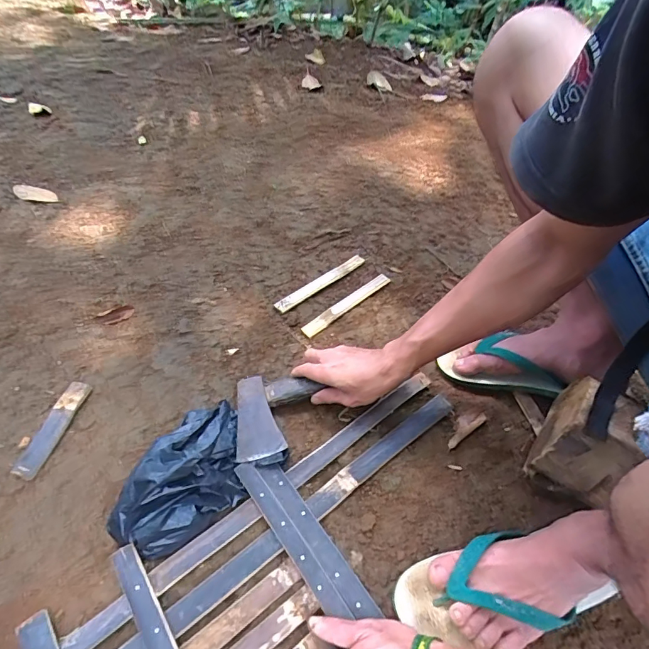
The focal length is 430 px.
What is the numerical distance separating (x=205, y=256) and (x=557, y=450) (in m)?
0.666

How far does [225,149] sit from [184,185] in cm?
16.7

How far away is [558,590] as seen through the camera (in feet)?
1.423

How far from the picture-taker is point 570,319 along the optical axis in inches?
22.64

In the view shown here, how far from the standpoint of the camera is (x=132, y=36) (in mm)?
1604

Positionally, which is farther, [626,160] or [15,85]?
[15,85]

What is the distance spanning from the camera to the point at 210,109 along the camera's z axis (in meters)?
1.195

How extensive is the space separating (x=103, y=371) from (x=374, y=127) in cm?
90.6

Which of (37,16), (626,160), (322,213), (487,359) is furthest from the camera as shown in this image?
(37,16)

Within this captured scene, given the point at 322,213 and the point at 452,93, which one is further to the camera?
the point at 452,93

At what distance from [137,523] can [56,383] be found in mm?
286

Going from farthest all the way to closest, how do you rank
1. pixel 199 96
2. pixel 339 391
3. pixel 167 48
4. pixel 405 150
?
pixel 167 48, pixel 199 96, pixel 405 150, pixel 339 391

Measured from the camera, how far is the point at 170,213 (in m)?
0.910

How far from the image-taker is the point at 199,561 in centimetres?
49.4

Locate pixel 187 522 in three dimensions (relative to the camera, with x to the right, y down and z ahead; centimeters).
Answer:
(-15.9, 23.1, 49.6)

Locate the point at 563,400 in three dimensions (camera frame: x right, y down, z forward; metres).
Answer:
(0.319, 0.102, 0.570)

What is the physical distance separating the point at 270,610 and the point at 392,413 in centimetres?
28.7

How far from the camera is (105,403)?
2.055 ft

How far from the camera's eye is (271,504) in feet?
1.704

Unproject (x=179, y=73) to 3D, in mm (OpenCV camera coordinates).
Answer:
(-462, -800, 1365)

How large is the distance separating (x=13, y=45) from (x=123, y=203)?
1176 mm

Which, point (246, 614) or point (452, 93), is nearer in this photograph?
point (246, 614)

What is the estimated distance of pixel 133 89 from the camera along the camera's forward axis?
1.272 metres
